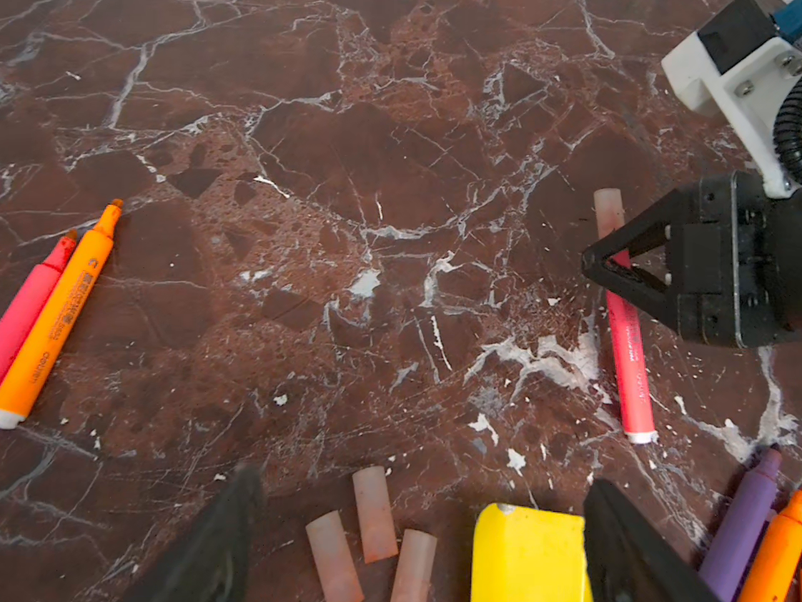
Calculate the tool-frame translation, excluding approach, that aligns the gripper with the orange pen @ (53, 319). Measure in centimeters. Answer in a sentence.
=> The alignment correction needed for the orange pen @ (53, 319) in the gripper frame is 18.3 centimetres left and 5.9 centimetres down.
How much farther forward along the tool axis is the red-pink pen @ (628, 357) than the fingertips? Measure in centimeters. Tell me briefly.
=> Close to 15.3 centimetres.
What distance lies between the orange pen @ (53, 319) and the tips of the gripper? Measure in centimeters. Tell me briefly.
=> About 23.9 centimetres.
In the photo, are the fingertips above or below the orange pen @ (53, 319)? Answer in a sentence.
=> The fingertips appear below the orange pen @ (53, 319) in the photo.
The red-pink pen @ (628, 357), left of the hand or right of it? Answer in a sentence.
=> For the red-pink pen @ (628, 357), it's right.
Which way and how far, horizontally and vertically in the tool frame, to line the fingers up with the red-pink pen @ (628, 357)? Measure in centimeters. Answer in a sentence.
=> It's 12.2 centimetres right and 9.3 centimetres down in the gripper's frame.
